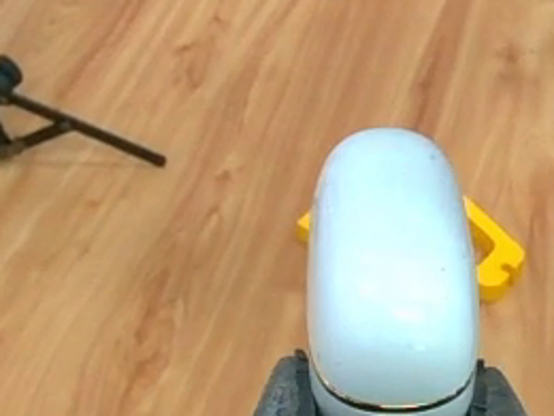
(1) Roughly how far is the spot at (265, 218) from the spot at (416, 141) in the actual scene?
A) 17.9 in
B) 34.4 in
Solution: A) 17.9 in
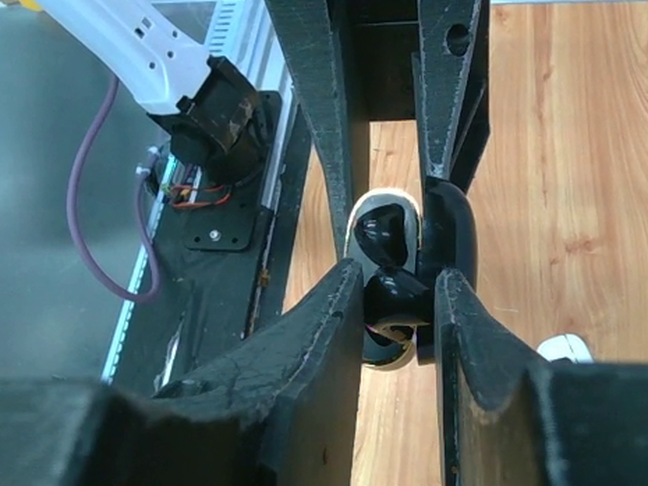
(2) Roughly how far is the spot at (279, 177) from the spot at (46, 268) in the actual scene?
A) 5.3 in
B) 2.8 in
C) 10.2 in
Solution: C) 10.2 in
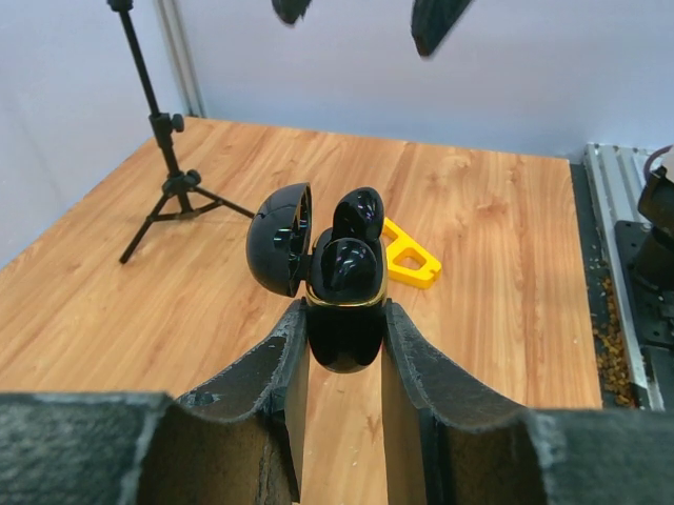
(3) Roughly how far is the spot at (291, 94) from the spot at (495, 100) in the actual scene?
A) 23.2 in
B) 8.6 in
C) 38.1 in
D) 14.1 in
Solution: D) 14.1 in
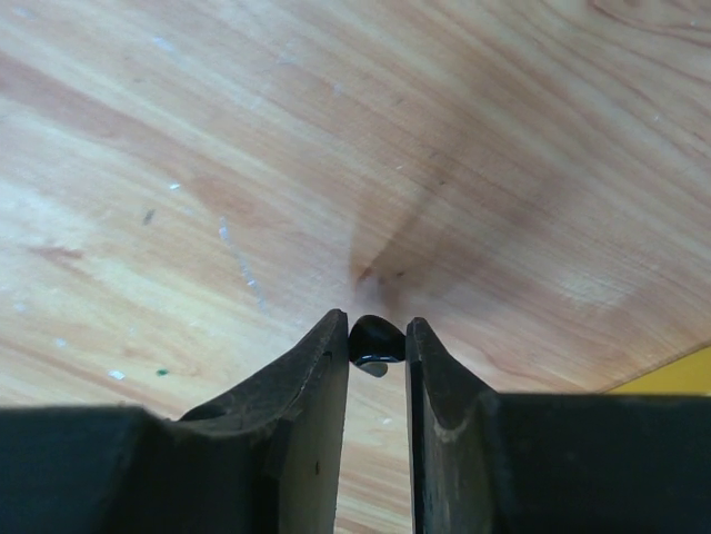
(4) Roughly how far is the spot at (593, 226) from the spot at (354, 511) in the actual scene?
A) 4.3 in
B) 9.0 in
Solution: B) 9.0 in
